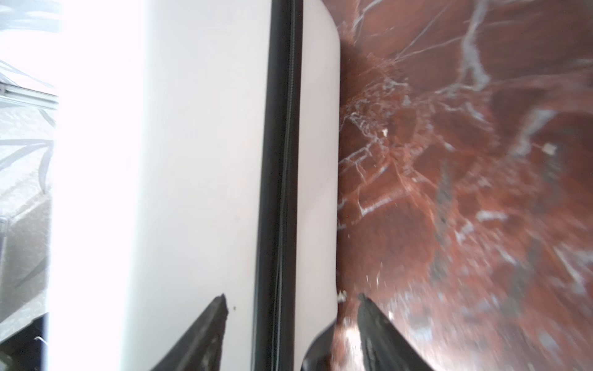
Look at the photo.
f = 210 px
From where this photo was taken, how far away is pixel (126,63) in inches? Just the number.
Answer:
3.3
How far into the scene is pixel (407,114), counting from the camera in inches? Just the number.
Answer:
7.4
What's the distance to pixel (485,274) from the camera position in inches? Just the number.
Answer:
5.9
Is pixel (428,301) more remote from the camera than pixel (517,189)?
Answer:
yes
Camera-to-pixel (125,186) range in inches? Just the number.
Answer:
3.4
Estimate depth: pixel (530,319). In inches, please. Just the number.
Answer:
5.3
dist pixel (126,63) to pixel (125,186) in inches? Just the number.
Answer:
1.8
